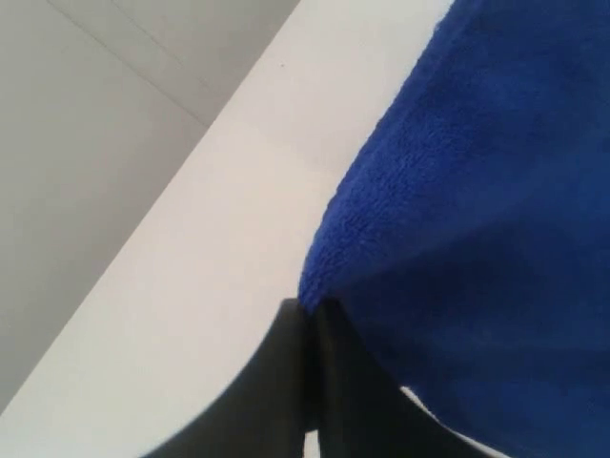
From this vantage point, how far off is the surface at (289, 180)? Give it in cm. 42.8
From this vantage point, how far off is the surface at (268, 109)? Give it in cm. 48.2
From this vantage point, how far off is the surface at (342, 166)? Give it in cm. 40.3
From this vantage point, how far off is the surface at (100, 17)? Give it in cm. 63.3
From this vantage point, how far off is the surface at (242, 411)? Give it in cm. 7.0
